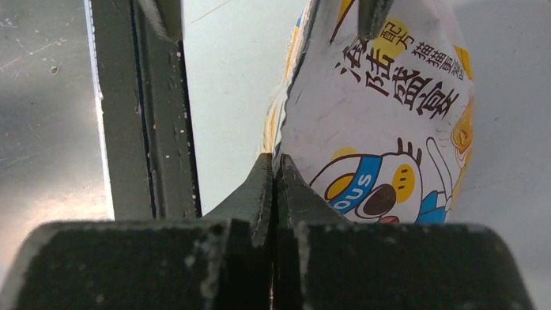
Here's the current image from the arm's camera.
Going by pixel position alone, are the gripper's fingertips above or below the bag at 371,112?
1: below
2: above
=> 1
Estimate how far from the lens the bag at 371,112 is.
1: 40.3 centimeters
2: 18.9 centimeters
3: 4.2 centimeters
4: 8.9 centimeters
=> 2
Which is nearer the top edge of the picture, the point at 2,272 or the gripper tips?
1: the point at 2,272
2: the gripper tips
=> 2
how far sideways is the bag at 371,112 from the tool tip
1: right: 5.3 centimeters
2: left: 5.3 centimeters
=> 1
